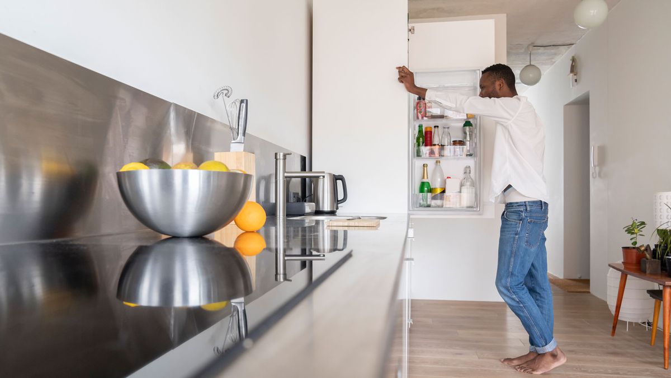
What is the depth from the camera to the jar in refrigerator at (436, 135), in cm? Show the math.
Edges: (436, 125), (436, 145)
True size across the line of sight ≈ 15.4 cm
Size in the image = 145 − 125 = 20 px
Focal length ≈ 440 px
Distance = focal length × true size ÷ size in the image = 440 × 15.4 ÷ 20 = 338.8 cm
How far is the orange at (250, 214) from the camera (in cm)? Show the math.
Edges: (260, 204), (241, 230)
True size across the line of sight ≈ 6.6 cm
Size in the image = √((260 − 241)² + (230 − 204)²) = 32 px
Distance = focal length × true size ÷ size in the image = 440 × 6.6 ÷ 32 = 90.8 cm
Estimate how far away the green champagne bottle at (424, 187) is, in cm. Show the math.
Edges: (425, 163), (425, 207)
True size across the line of sight ≈ 32.4 cm
Size in the image = 207 − 163 = 44 px
Distance = focal length × true size ÷ size in the image = 440 × 32.4 ÷ 44 = 324.0 cm
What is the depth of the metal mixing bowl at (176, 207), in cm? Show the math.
Edges: (117, 185), (251, 189)
True size across the line of sight ≈ 20.7 cm
Size in the image = √((251 − 117)² + (189 − 185)²) = 134 px
Distance = focal length × true size ÷ size in the image = 440 × 20.7 ÷ 134 = 68.0 cm
